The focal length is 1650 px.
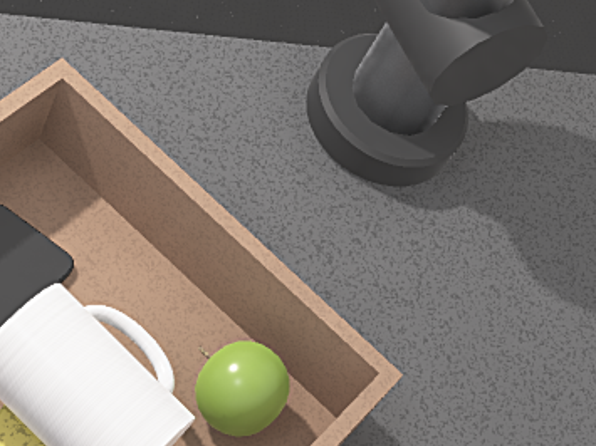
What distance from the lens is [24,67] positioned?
115.3 cm

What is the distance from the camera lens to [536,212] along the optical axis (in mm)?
1242

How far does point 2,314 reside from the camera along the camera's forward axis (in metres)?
1.036

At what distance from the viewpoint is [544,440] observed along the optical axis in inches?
44.86

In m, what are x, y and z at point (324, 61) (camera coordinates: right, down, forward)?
(0.020, -0.119, 1.205)

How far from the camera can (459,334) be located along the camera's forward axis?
116.1 cm

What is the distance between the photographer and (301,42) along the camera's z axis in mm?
2063

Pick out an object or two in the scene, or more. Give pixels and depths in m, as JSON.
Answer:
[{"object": "mug", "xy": [84, 389], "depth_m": 0.929}]

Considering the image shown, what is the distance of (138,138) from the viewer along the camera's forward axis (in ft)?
3.477

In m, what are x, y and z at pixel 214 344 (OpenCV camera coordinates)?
(-0.055, 0.079, 1.085)

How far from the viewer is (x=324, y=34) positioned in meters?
2.083
